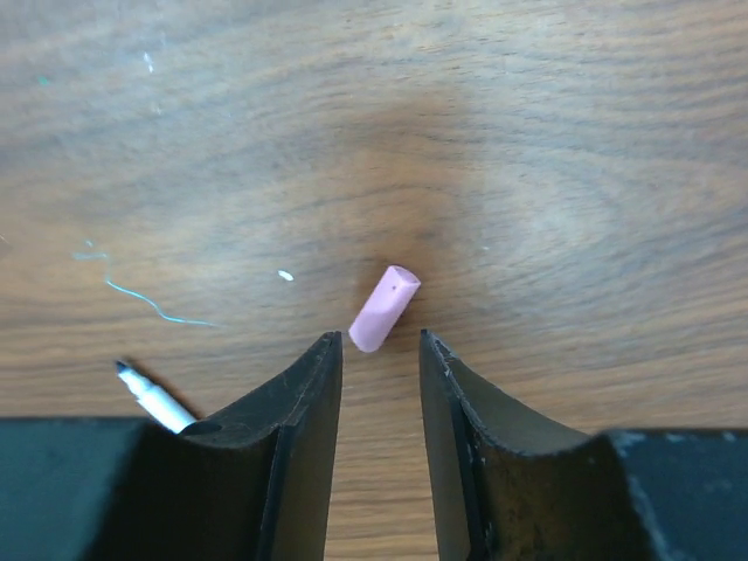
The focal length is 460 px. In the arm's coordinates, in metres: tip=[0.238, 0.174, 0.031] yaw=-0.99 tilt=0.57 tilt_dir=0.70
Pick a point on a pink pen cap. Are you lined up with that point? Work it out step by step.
Pink pen cap: pixel (399, 285)
Where the gripper would land: (381, 328)
Error right in the picture ≈ 0.006 m
Error up in the picture ≈ 0.016 m
Picture right, in the arm's axes = (cos(yaw), sin(yaw)) = (cos(-0.99), sin(-0.99)) = (0.549, -0.836)
Picture up, in the arm's axes = (-sin(yaw), cos(yaw)) = (0.836, 0.549)
Move = error right · picture right + error up · picture up = 0.006 · (0.549, -0.836) + 0.016 · (0.836, 0.549) = (0.017, 0.004) m
New position = tip + move = (0.238, 0.174) + (0.017, 0.004) = (0.255, 0.178) m
Length of the move = √(0.017² + 0.004²) = 0.017 m
Lined up (within 0.02 m)? 0.017 < 0.02, so yes
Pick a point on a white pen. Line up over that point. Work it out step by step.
White pen: pixel (152, 396)
Where the gripper would land: (381, 328)
Error right in the picture ≈ -0.091 m
Error up in the picture ≈ -0.033 m
Picture right, in the arm's axes = (cos(yaw), sin(yaw)) = (cos(-0.99), sin(-0.99)) = (0.549, -0.836)
Picture up, in the arm's axes = (-sin(yaw), cos(yaw)) = (0.836, 0.549)
Move = error right · picture right + error up · picture up = -0.091 · (0.549, -0.836) + (-0.033) · (0.836, 0.549) = (-0.078, 0.058) m
New position = tip + move = (0.238, 0.174) + (-0.078, 0.058) = (0.160, 0.232) m
Length of the move = √((-0.078)² + 0.058²) = 0.097 m
Lined up to begin with (within 0.02 m)? 0.097 ≥ 0.02, so no
